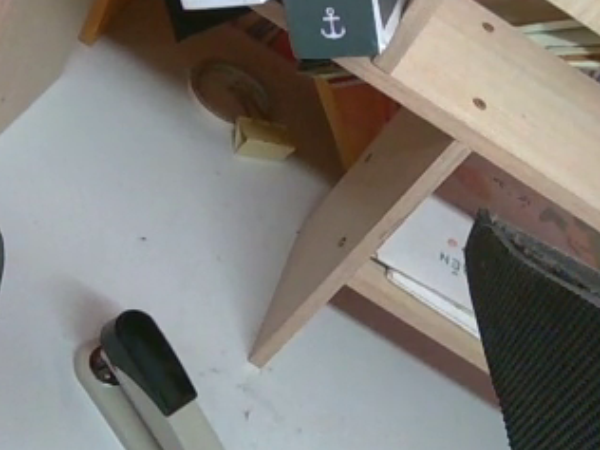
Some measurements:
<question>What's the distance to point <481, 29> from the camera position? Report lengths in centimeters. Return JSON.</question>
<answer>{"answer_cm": 46.0}</answer>
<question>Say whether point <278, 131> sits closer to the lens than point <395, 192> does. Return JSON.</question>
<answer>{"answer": false}</answer>
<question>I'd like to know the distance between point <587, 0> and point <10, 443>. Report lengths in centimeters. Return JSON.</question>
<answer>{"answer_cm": 42.6}</answer>
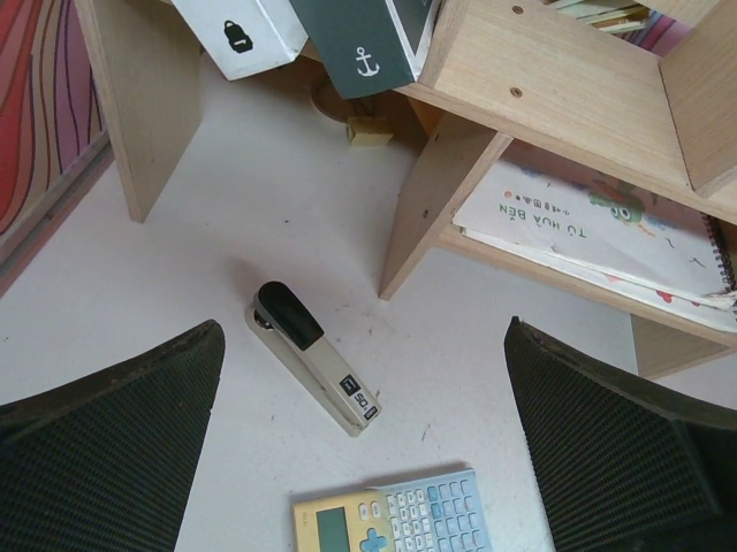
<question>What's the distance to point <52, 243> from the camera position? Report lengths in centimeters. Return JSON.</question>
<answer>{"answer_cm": 39.8}</answer>
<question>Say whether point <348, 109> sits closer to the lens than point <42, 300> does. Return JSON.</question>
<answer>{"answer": false}</answer>
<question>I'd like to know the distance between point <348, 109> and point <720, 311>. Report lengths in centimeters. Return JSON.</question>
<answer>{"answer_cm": 45.7}</answer>
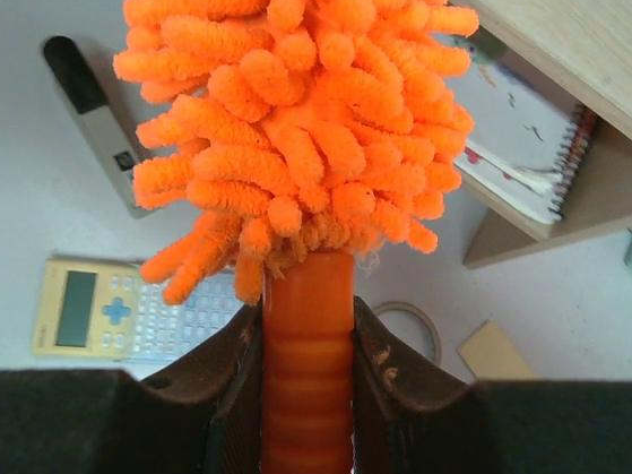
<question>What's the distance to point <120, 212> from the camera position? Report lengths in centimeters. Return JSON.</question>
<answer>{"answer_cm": 39.4}</answer>
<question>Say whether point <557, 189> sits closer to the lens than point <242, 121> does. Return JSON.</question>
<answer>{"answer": false}</answer>
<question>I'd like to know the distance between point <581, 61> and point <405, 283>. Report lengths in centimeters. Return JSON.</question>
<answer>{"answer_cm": 26.3}</answer>
